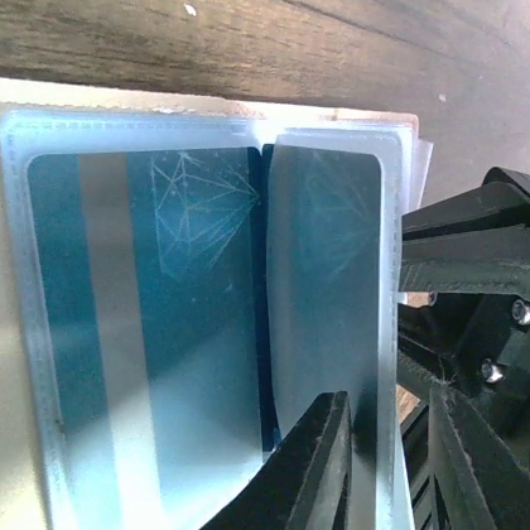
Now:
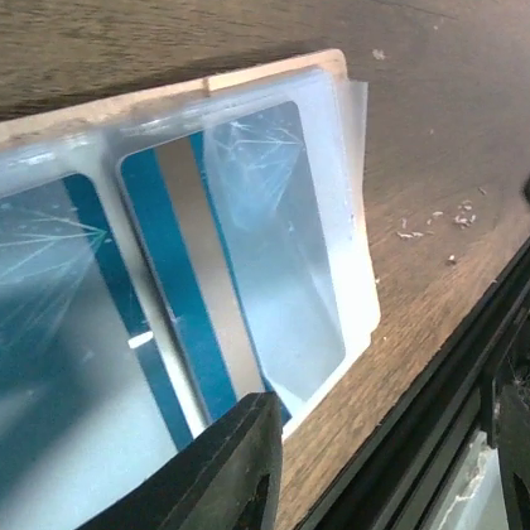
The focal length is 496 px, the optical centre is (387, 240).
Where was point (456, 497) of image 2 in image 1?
hidden
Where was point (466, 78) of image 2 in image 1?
[497, 120]
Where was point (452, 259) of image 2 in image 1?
hidden
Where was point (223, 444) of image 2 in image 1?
on the gripper
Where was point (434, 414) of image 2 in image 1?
hidden
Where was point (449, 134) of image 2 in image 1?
[483, 166]
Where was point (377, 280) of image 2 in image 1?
hidden
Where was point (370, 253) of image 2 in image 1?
hidden
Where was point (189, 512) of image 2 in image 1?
on the gripper
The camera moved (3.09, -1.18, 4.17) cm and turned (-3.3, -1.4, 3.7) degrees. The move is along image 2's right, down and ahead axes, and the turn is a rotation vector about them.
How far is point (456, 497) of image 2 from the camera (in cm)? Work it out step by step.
In image 1: hidden, so can't triangulate
Depth by eye ≈ 31.4 cm
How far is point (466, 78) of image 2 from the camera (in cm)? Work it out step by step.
In image 1: (497, 120)
Lens distortion: small
Without the rotation = (497, 120) rotated by (3.3, 1.4, -3.7) degrees = (503, 81)
Shift in x = 503 - 466 = 37 px
Pixels from centre = 503 - 387 = 116 px
Depth = (focal length · move right - pixels from centre · move ahead) / shift = (496 · 3.09 - 116 · 4.17) / 37 = (1532.64 - 483.72) / 37 = 1048.92 / 37 = 28.3 cm
